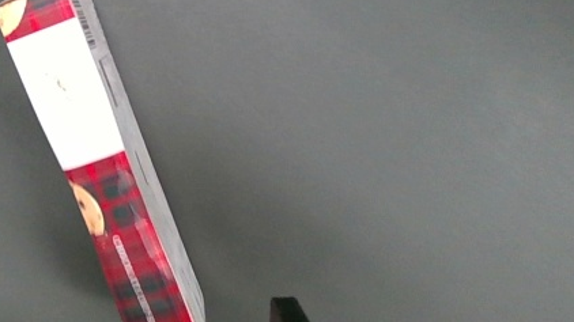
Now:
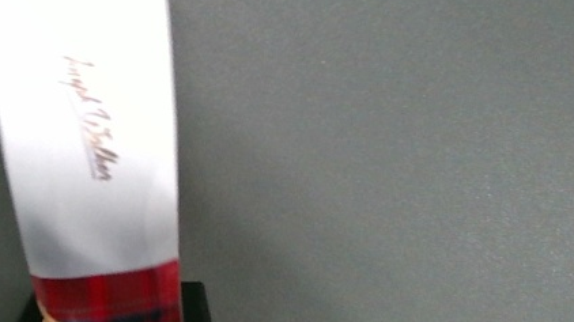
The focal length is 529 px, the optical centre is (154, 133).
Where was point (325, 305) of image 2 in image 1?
[243, 159]
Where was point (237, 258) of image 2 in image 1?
[192, 141]
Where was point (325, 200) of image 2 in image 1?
[232, 104]
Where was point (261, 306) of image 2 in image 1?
[210, 165]
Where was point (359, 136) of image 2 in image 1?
[243, 69]
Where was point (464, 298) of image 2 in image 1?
[316, 145]
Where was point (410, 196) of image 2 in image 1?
[275, 96]
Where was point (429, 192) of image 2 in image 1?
[285, 92]
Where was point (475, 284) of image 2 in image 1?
[320, 137]
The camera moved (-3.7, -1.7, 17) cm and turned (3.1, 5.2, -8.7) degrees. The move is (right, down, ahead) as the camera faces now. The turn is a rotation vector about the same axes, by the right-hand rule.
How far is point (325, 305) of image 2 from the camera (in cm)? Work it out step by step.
In image 1: (243, 159)
Lens distortion: small
Corrected for the turn = (243, 159) rotated by (-3.1, -5.2, 8.7) degrees = (188, 197)
Shift in x = 188 − 325 = -137 px
Pixels from centre = 188 − 154 = 34 px
Depth = (focal length × move right − pixels from centre × move ahead) ÷ shift = (529 × (-3.7) − 34 × 17) ÷ (-137) = (-1957.3 − 578) ÷ (-137) = -2535.3 ÷ (-137) = 18.5 cm
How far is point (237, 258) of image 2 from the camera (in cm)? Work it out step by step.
In image 1: (192, 141)
Lens distortion: small
Corrected for the turn = (192, 141) rotated by (-3.1, -5.2, 8.7) degrees = (140, 172)
Shift in x = 140 − 237 = -97 px
Pixels from centre = 140 − 154 = -14 px
Depth = (focal length × move right − pixels from centre × move ahead) ÷ shift = (529 × (-3.7) − (-14) × 17) ÷ (-97) = (-1957.3 − (-238)) ÷ (-97) = -1719.3 ÷ (-97) = 17.7 cm
